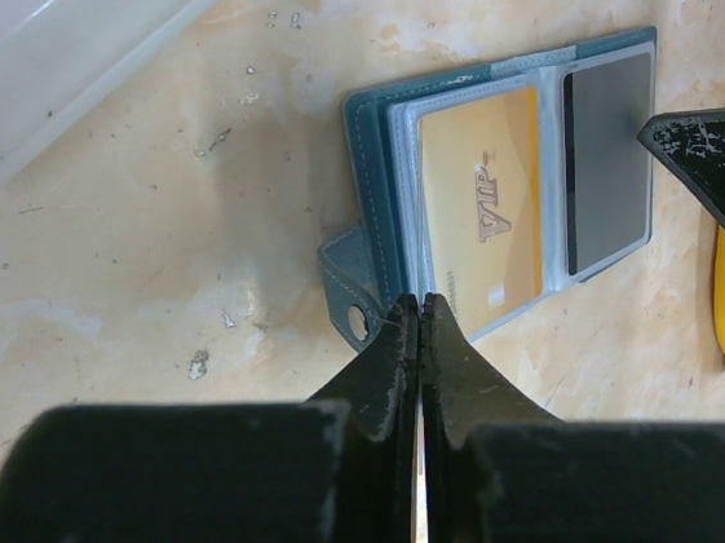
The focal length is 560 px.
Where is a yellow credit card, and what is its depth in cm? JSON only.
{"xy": [478, 137], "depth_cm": 18.8}
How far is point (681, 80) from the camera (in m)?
0.271
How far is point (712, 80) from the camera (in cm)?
28.8
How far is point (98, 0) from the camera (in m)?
0.092
